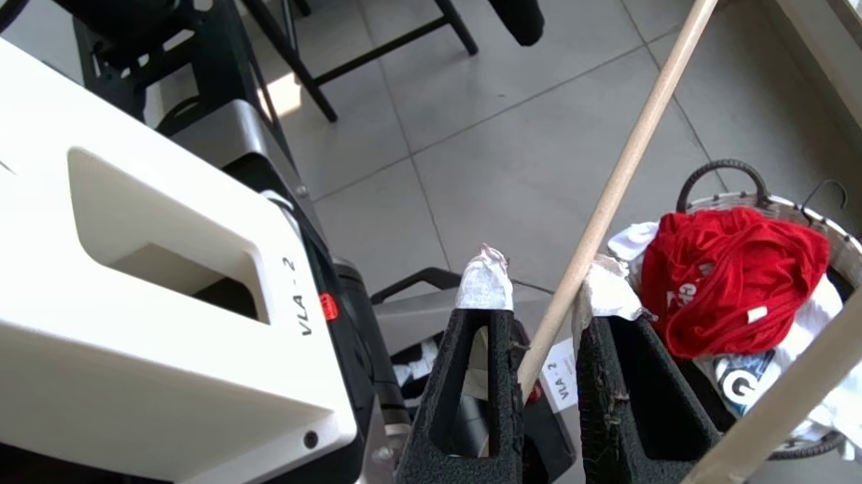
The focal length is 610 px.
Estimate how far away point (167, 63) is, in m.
0.556
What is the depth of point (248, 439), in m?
0.387
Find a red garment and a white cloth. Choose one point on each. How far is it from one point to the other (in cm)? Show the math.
Red garment: at (731, 261), depth ≈ 81.5 cm
White cloth: at (859, 410), depth ≈ 77.5 cm
Gap in the image plane ≈ 24.3 cm
Depth gap = 81.5 - 77.5 = 4.0 cm
Total distance = √(gap in the image plane² + depth gap²) = √(24.3² + 4.0²) = 24.6 cm
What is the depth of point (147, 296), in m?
0.287
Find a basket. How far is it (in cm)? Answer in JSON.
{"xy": [851, 263], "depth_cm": 87.5}
